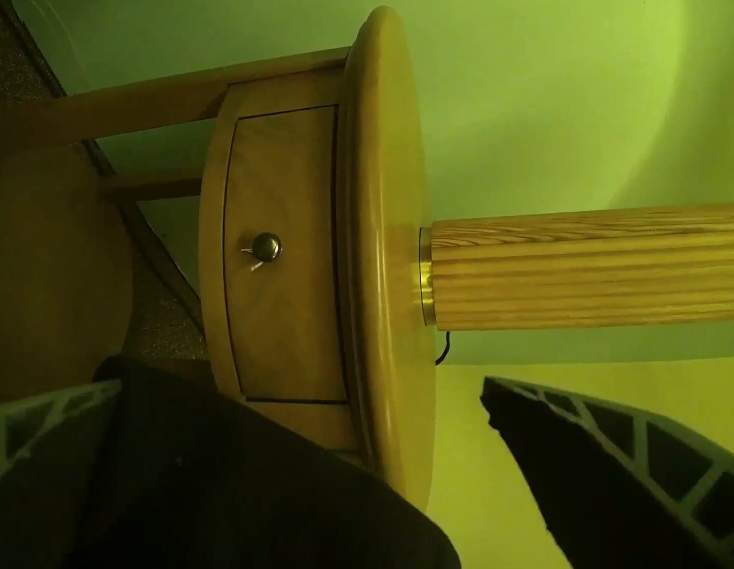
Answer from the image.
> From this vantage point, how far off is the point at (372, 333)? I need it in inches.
11.1 inches.
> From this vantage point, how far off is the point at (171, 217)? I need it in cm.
Approximately 104.9 centimeters.
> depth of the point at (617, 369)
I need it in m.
The camera is 1.290 meters from the point at (617, 369).
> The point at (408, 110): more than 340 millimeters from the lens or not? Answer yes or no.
yes
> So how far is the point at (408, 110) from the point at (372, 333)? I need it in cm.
Roughly 26.3 centimeters in a straight line.
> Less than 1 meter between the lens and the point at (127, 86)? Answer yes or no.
yes
